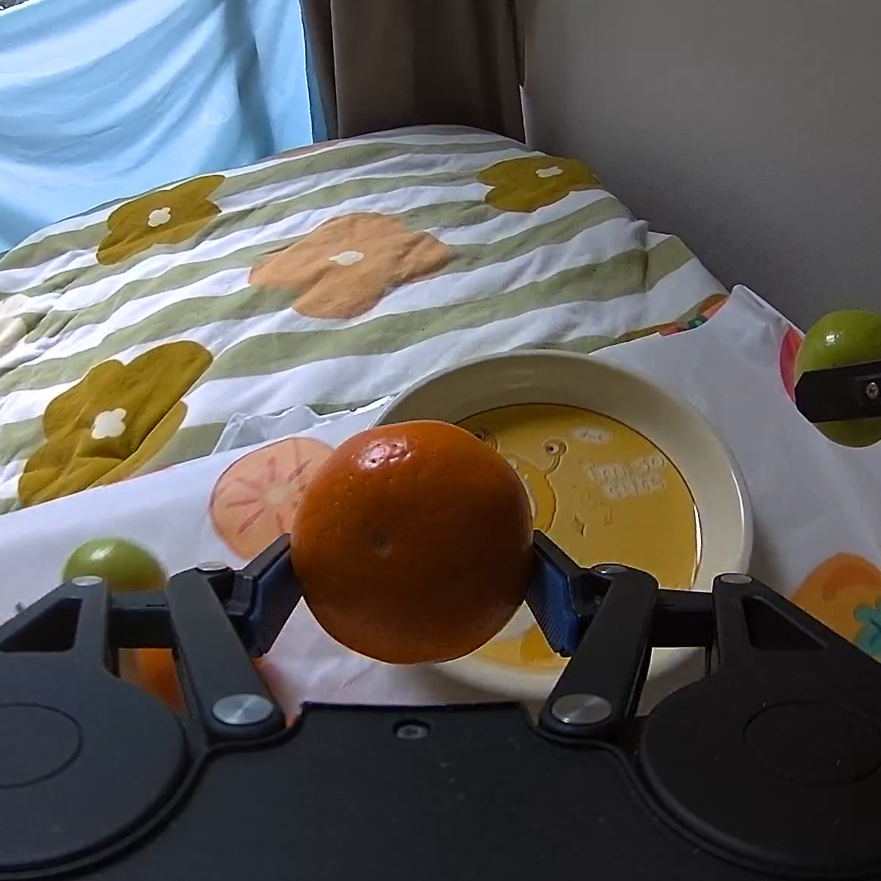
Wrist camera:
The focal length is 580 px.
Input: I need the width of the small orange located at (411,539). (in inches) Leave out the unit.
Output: 2.1
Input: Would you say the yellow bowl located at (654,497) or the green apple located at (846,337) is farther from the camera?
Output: yellow bowl
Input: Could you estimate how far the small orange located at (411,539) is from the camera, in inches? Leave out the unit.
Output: 4.5
